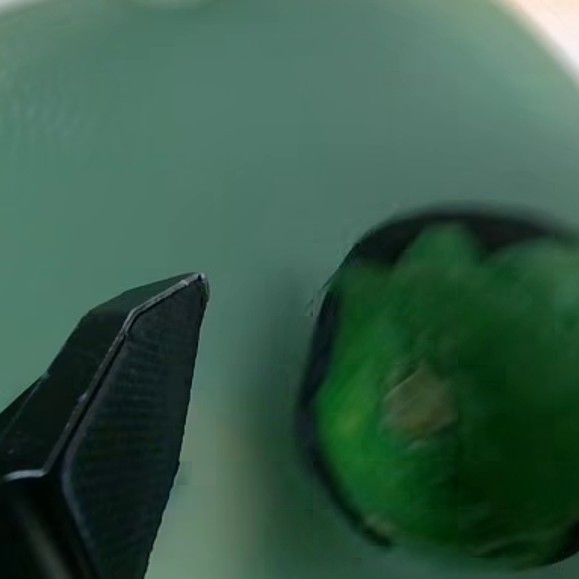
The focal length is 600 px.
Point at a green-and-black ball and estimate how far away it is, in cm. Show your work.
Pixel: (473, 387)
Opposite edges: (460, 558), (505, 247)
Span in pixels = sqrt((505 - 460)^2 + (558 - 247)^2) = 314 px
True span ≈ 4.6 cm
Distance from the camera = focal length * true span / span in pixels = 600 * 4.6 / 314 = 8.8 cm
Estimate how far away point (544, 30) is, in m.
0.207
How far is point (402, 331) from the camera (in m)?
0.090
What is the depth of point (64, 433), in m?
0.059
